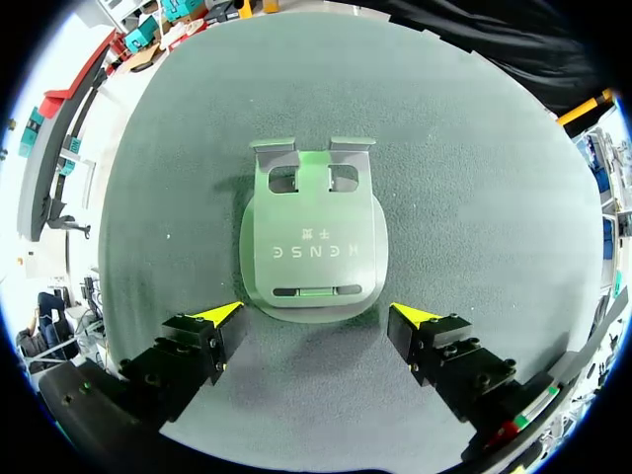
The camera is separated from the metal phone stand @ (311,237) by 96 mm.
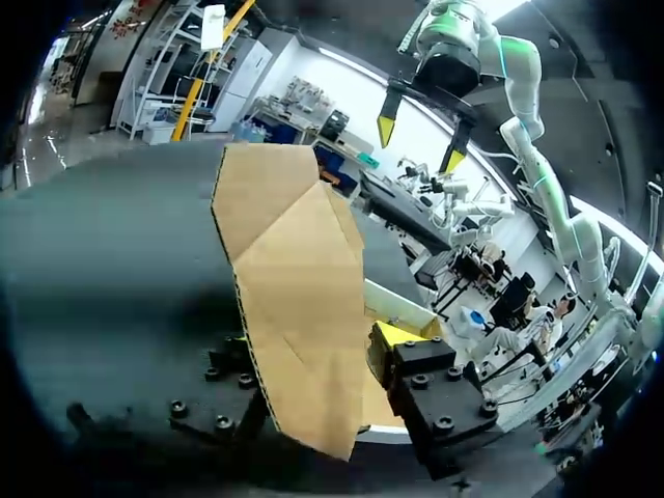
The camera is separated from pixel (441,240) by 1375 mm.
